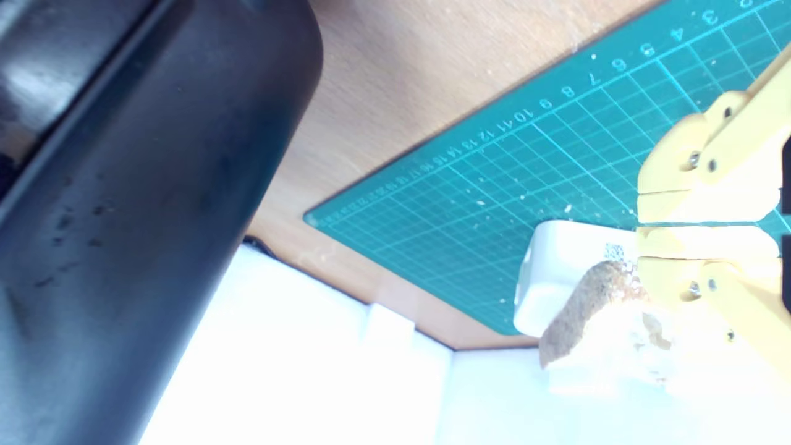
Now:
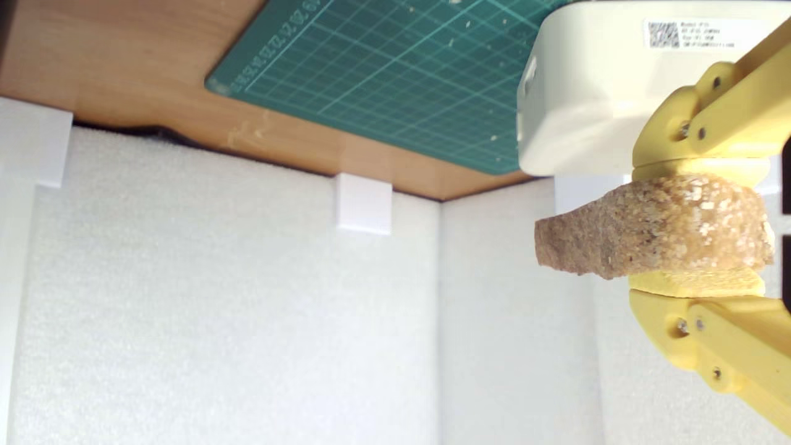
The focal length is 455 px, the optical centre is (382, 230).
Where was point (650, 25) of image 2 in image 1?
[606, 243]
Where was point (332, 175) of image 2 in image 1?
[368, 303]
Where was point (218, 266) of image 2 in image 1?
[260, 354]
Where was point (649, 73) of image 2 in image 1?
hidden
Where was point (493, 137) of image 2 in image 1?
[502, 300]
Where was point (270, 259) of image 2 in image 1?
[302, 360]
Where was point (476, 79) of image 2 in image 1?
[491, 253]
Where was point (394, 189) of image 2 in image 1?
[416, 328]
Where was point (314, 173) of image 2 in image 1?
[354, 299]
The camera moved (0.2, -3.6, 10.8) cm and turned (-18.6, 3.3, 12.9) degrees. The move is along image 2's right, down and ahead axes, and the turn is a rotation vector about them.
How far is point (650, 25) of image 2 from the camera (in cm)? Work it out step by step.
In image 1: (606, 243)
Lens distortion: small
Corrected for the turn = (606, 243) rotated by (18.6, -3.3, -12.9) degrees = (567, 43)
Shift in x = 567 − 650 = -83 px
Pixels from centre = 567 − 382 = 185 px
Depth = (focal length × move right − pixels from centre × move ahead) ÷ shift = (455 × 0.2 − 185 × 10.8) ÷ (-83) = (91 − 1998) ÷ (-83) = -1907 ÷ (-83) = 23.0 cm
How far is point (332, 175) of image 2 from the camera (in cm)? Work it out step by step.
In image 1: (368, 303)
Lens distortion: small
Corrected for the turn = (368, 303) rotated by (18.6, -3.3, -12.9) degrees = (342, 159)
Shift in y = 159 − 175 = -16 px
Pixels from centre = 159 − 230 = -71 px
Depth = (focal length × move down − pixels from centre × move ahead) ÷ shift = (455 × (-3.6) − (-71) × 10.8) ÷ (-16) = (-1638 − (-766.8)) ÷ (-16) = -871.2 ÷ (-16) = 54.5 cm
